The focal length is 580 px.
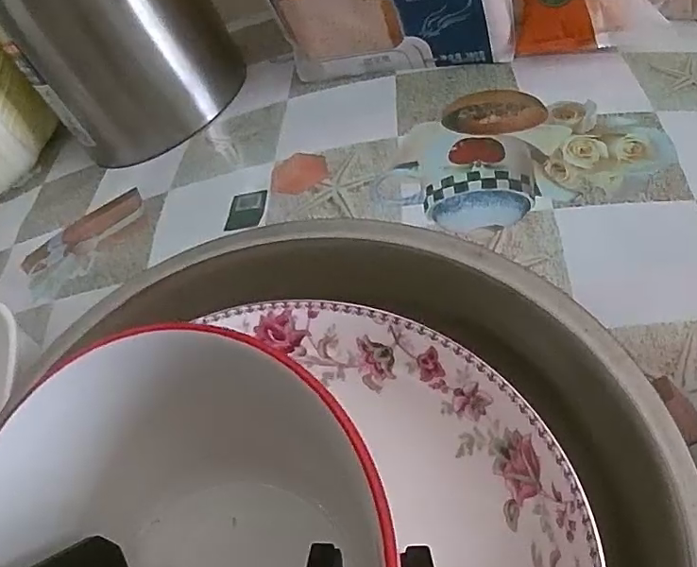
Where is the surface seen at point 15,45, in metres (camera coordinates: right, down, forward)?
(-0.199, -0.157, 0.294)

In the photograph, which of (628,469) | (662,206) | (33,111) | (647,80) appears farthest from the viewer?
(33,111)

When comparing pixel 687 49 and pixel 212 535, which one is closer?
pixel 212 535

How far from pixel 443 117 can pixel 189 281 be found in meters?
0.169

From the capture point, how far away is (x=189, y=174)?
1.089ft

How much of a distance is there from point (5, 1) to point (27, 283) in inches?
7.03

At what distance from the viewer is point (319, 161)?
0.989 feet

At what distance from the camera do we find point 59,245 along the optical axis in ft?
1.111

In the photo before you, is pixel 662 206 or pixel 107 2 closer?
pixel 662 206

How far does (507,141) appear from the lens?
0.273 meters

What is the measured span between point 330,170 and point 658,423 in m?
0.212

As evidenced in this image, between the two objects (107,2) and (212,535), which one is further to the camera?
(107,2)

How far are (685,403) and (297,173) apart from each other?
0.700 feet

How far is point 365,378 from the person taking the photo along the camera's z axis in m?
0.167

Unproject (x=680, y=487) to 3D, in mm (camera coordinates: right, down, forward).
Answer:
(77, 43, 112)

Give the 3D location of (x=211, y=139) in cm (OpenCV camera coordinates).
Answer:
(-8.4, -9.2, 34.8)

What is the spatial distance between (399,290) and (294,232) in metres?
0.043

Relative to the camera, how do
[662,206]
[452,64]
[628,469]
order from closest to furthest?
[628,469] → [662,206] → [452,64]

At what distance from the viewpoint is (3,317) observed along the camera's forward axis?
21.7 centimetres

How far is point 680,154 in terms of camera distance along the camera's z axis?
0.243 m

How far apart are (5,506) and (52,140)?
396 mm

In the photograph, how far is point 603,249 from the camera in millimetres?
224

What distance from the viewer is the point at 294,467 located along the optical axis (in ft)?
0.461
